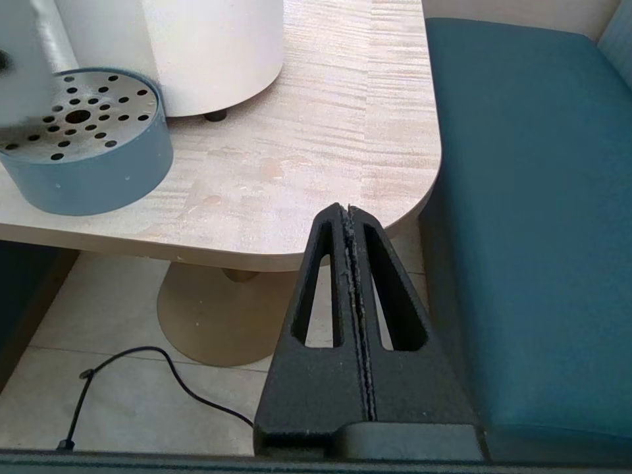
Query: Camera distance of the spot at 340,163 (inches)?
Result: 13.7 inches
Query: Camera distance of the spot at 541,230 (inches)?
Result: 28.2 inches
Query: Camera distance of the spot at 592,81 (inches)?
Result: 40.4 inches
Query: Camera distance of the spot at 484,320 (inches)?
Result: 24.7 inches
